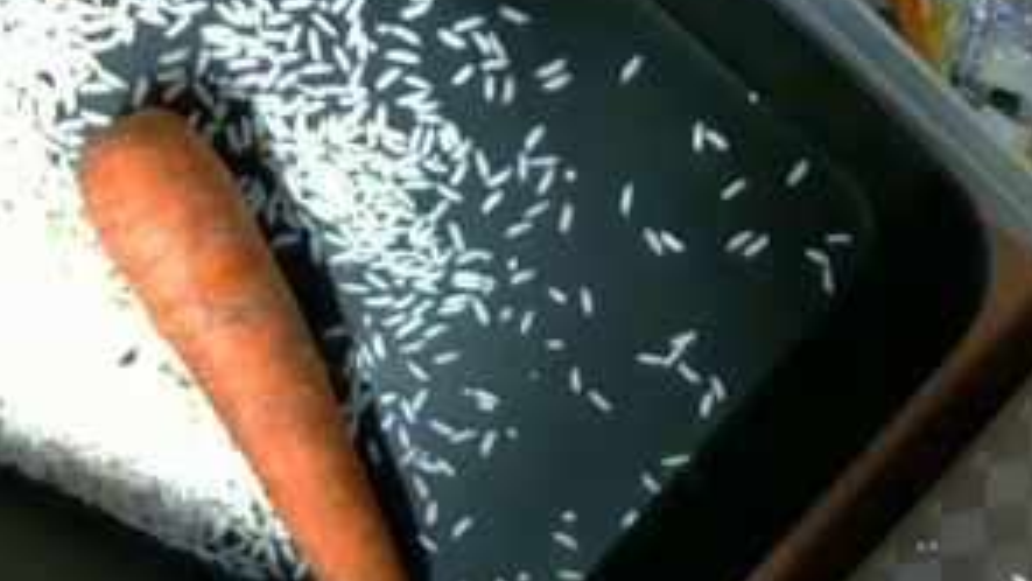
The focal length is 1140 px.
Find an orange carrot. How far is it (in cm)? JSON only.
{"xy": [166, 208], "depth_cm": 21.8}
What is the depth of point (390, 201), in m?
0.251
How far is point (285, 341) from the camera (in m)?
0.236
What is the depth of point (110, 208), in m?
0.219
